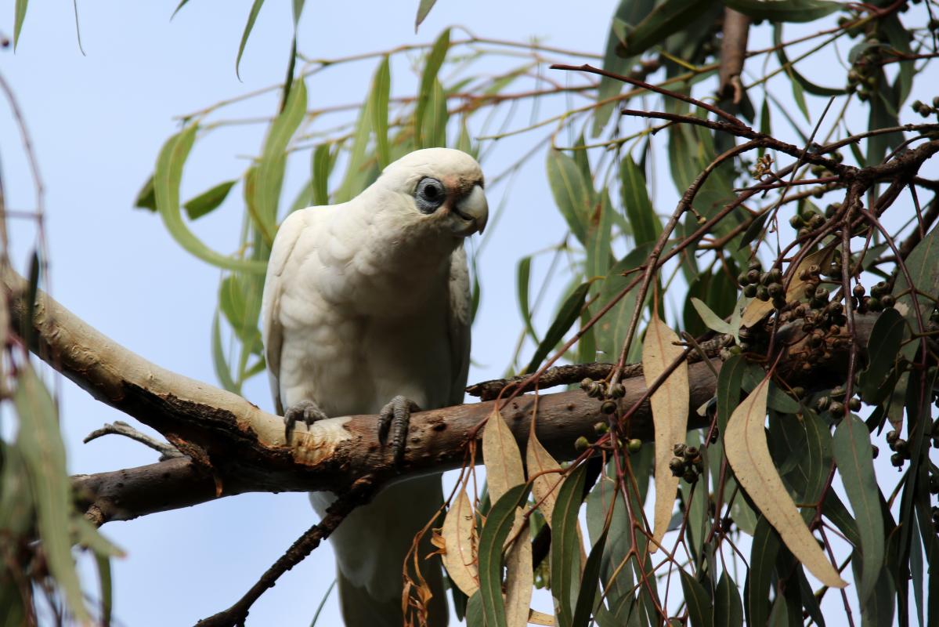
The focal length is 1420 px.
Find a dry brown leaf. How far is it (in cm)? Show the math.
Location: (665, 415)
Endpoints: (657, 314), (657, 547)
Span in pixels = 547 − 314 = 233 px
True span ≈ 16.6 cm
Depth = focal length × true span ÷ span in pixels = 1420 × 16.6 ÷ 233 = 101.2 cm
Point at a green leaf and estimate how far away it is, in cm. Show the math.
Location: (48, 481)
Endpoints: (24, 363), (77, 621)
Span in pixels = √((77 − 24)² + (621 − 363)²) = 263 px
True span ≈ 13.1 cm
Depth = focal length × true span ÷ span in pixels = 1420 × 13.1 ÷ 263 = 70.7 cm
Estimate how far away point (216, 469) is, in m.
1.100
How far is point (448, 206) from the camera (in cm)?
127.0
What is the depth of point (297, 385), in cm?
137.5
